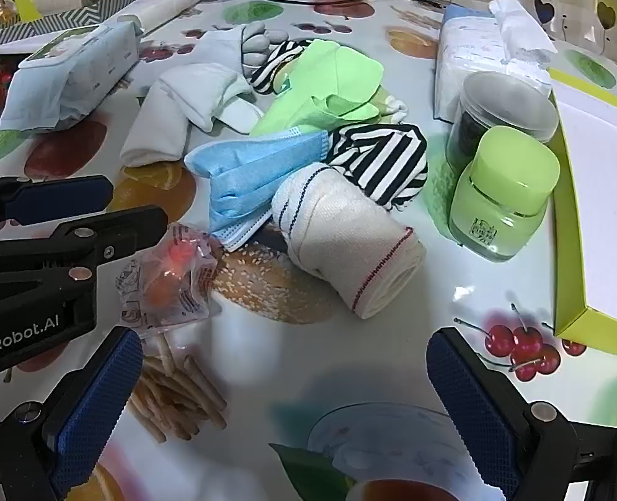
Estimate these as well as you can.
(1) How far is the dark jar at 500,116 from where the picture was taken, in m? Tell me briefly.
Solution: Looking through the camera, the dark jar at 500,116 is about 0.195 m away.
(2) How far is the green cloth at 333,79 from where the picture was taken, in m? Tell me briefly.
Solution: Looking through the camera, the green cloth at 333,79 is about 0.243 m away.
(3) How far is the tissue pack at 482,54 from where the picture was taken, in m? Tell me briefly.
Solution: Looking through the camera, the tissue pack at 482,54 is about 0.230 m away.
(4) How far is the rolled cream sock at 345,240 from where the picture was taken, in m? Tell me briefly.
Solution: Looking through the camera, the rolled cream sock at 345,240 is about 0.169 m away.
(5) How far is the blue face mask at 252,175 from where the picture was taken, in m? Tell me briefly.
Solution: Looking through the camera, the blue face mask at 252,175 is about 0.187 m away.
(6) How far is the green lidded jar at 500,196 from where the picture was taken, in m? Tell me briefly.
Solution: Looking through the camera, the green lidded jar at 500,196 is about 0.172 m away.
